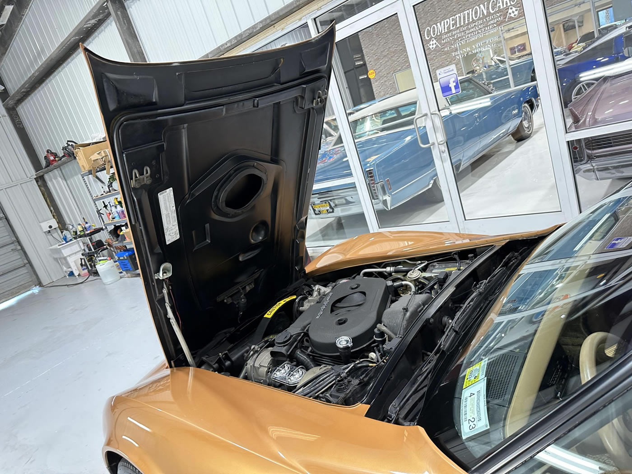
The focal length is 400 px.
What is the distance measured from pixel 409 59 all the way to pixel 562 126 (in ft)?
4.61

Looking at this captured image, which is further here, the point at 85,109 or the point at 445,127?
the point at 85,109

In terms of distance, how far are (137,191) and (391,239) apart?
55.2 inches

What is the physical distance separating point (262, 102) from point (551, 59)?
96.9 inches

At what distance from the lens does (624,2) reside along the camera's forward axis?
101 inches

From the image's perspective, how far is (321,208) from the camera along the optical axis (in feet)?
16.8

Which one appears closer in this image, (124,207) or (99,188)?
(124,207)

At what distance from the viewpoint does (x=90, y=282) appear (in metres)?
7.77

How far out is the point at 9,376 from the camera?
4.13 m

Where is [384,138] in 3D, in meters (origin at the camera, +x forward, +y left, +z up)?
(4.25, -0.72, 1.04)

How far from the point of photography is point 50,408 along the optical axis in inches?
127

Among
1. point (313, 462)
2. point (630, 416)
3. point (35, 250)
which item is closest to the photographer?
point (630, 416)

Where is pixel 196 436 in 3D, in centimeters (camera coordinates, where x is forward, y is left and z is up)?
(121, 36, -60)

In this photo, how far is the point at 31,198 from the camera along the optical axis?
9477 mm

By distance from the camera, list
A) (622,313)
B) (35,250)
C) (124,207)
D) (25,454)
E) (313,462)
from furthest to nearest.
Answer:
(35,250)
(25,454)
(124,207)
(313,462)
(622,313)

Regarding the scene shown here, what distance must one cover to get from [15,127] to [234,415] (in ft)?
37.4

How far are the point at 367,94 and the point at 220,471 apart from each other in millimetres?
3851

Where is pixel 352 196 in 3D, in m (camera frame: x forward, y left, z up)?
(4.71, -0.43, 0.47)

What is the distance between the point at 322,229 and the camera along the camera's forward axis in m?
5.49

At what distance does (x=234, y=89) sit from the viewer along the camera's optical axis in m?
1.34

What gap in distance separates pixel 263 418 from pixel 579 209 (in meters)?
3.04

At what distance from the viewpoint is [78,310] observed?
595 cm

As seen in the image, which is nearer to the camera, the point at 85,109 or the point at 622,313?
the point at 622,313
